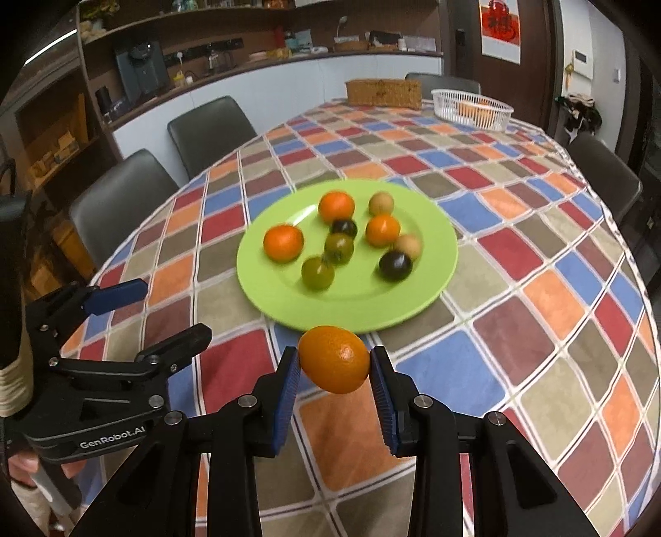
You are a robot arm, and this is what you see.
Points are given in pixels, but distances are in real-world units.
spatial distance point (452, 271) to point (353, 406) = 13.6 centimeters
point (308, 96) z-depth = 143.5 centimeters
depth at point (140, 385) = 8.4 centimeters
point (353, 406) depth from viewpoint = 16.3 centimeters
